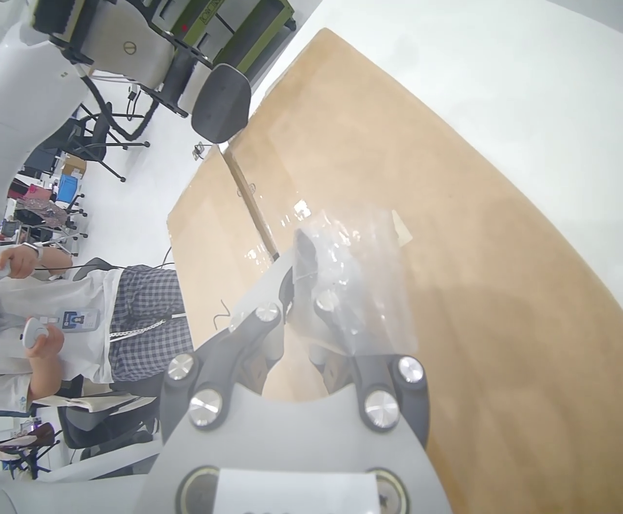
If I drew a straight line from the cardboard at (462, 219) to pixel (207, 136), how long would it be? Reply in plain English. I'd say 199 millimeters.
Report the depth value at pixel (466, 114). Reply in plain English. 238 millimeters or so.
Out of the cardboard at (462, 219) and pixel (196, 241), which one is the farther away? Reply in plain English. Pixel (196, 241), I'd say.
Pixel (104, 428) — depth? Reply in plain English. I'd say 952 millimeters.
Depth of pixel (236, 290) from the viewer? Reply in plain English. The depth is 178 millimeters.
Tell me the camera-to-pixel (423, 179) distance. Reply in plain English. Depth: 111 millimeters.
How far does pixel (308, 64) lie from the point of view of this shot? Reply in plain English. Its depth is about 166 millimeters.
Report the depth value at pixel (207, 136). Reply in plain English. 197 millimeters or so.
